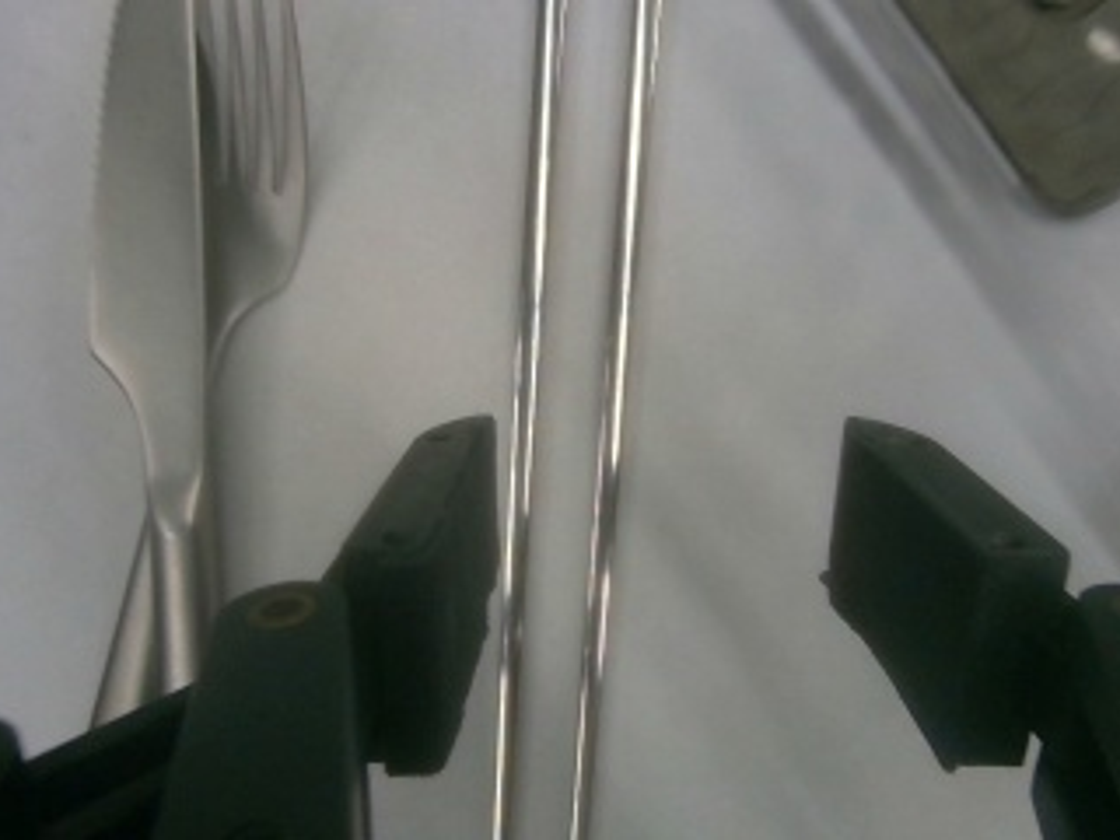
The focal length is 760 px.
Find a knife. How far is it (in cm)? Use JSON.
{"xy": [148, 327], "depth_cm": 14.4}
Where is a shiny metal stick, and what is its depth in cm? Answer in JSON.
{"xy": [638, 166], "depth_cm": 16.8}
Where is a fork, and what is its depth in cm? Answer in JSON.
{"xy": [257, 155], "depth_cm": 16.2}
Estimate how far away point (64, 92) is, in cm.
16.2
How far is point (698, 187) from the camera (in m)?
0.168
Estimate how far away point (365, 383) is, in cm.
16.1
